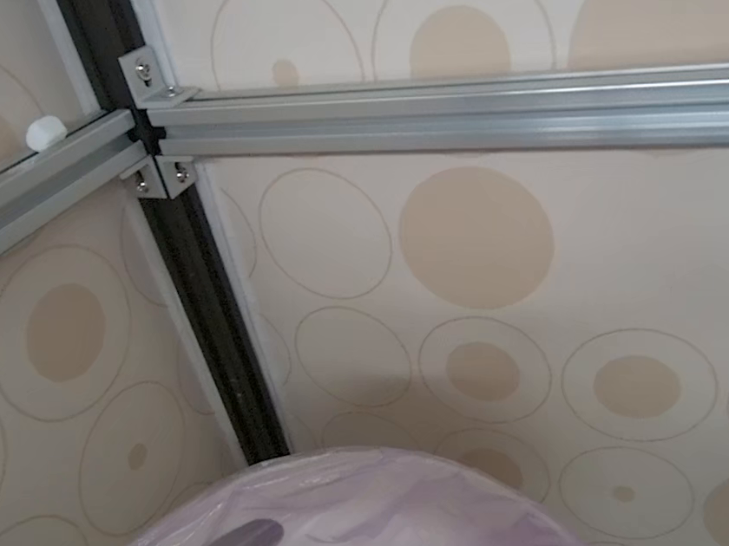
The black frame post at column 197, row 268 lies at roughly 458 mm from the camera.
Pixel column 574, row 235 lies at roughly 360 mm from the camera.
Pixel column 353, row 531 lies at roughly 309 mm from the camera.
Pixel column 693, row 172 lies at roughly 312 mm from the camera.
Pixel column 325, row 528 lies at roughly 311 mm from the camera.
